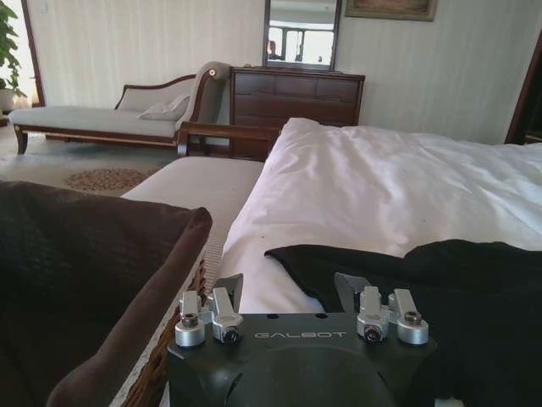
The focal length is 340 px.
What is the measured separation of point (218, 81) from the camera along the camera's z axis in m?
2.86

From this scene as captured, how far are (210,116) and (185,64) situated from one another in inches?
28.29

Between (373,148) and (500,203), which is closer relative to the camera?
(500,203)

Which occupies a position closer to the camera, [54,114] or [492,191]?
[492,191]

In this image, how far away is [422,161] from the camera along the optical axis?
2.830 ft

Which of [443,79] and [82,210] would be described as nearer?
[82,210]

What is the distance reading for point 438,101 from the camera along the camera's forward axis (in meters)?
3.23

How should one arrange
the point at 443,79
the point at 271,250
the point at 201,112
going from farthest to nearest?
the point at 443,79 → the point at 201,112 → the point at 271,250

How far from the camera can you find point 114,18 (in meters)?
3.17

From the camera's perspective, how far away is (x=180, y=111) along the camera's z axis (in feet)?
9.15

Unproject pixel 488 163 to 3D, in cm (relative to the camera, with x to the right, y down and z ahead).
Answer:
(63.5, -13.2, 97.5)

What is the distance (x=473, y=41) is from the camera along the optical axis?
302.9 cm

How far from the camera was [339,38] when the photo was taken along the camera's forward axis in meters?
3.10

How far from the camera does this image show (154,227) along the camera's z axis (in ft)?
1.29

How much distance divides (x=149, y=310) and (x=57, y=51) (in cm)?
404.1

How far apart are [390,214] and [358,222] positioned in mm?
68

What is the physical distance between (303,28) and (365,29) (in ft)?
1.87

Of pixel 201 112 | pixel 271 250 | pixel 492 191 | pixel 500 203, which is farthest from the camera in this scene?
pixel 201 112

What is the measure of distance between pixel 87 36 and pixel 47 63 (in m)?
0.54

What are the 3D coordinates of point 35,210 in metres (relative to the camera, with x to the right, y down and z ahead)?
(-0.299, 0.003, 0.417)

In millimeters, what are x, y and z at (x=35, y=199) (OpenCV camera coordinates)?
(-296, -10, 414)

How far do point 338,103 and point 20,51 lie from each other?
3.81 metres

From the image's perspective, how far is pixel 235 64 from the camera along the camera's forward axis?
324.2cm
